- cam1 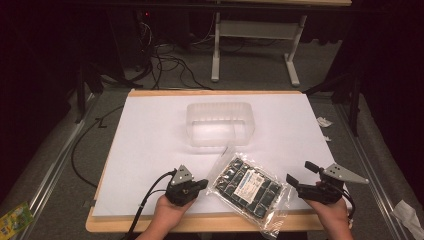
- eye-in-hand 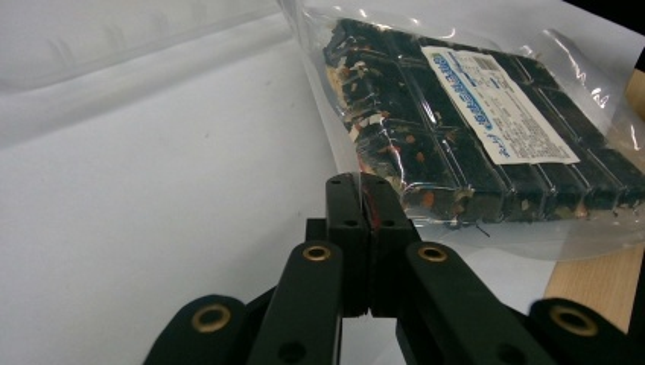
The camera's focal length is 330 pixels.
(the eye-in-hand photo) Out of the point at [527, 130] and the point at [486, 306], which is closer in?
point at [486, 306]
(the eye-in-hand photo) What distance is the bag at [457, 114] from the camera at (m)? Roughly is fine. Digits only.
0.17
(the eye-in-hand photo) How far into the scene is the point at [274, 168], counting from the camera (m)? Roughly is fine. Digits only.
0.16
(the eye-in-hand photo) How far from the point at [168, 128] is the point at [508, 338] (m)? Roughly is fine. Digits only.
0.16
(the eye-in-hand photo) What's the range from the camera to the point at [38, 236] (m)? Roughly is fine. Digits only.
0.12
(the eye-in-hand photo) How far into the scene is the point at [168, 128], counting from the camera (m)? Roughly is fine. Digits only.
0.16
